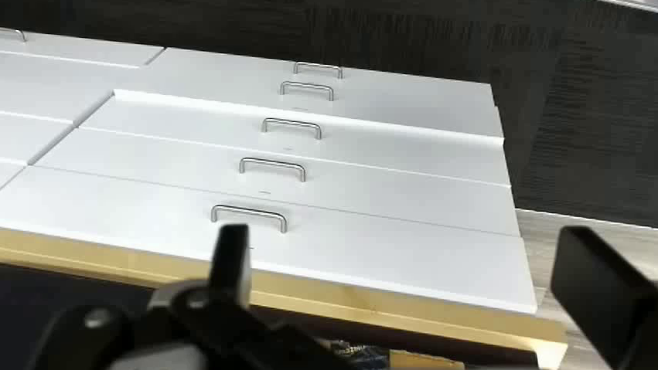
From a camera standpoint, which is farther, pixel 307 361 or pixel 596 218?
pixel 596 218

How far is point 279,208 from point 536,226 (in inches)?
41.44

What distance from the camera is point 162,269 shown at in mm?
723

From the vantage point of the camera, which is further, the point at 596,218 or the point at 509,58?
the point at 596,218

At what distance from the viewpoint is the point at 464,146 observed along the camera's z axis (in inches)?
42.18

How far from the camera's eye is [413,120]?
3.722 feet

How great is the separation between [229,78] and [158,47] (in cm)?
27.8

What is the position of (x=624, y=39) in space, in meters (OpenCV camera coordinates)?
(0.686, -0.339, 1.365)

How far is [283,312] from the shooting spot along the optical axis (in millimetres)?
707

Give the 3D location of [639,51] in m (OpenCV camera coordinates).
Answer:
(0.726, -0.313, 1.374)

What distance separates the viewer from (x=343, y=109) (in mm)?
1150

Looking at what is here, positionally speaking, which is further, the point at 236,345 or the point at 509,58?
the point at 509,58

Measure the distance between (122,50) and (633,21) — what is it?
1.202 meters

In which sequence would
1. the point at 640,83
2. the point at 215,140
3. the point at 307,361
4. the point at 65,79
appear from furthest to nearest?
1. the point at 640,83
2. the point at 65,79
3. the point at 215,140
4. the point at 307,361

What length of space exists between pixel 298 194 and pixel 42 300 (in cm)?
39.2

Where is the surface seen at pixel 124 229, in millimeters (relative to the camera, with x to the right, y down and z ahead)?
(-287, 63, 779)

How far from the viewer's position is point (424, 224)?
2.778 ft

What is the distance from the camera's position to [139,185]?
0.880m

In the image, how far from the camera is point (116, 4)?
1.479m

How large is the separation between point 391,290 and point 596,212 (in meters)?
1.108

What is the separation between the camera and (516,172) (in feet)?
5.199

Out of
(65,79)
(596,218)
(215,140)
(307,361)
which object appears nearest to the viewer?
(307,361)

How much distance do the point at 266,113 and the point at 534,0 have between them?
70.2 centimetres
